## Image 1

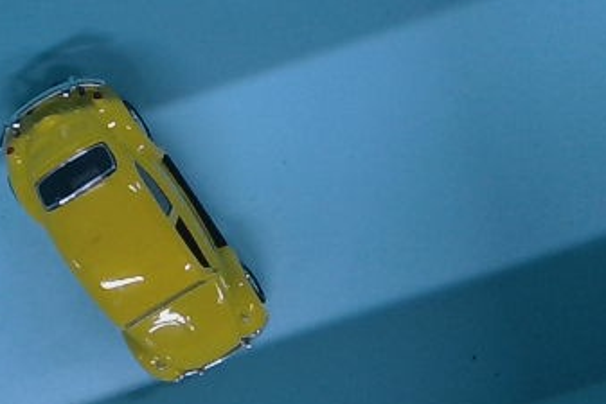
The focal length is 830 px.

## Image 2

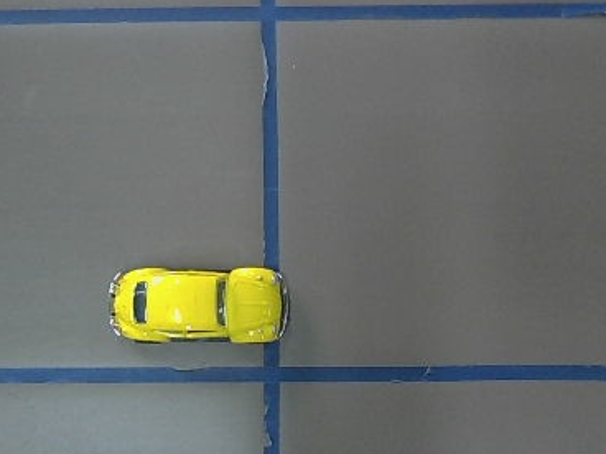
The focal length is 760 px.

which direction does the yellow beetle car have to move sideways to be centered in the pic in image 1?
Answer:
right
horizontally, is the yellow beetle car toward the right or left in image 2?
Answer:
left
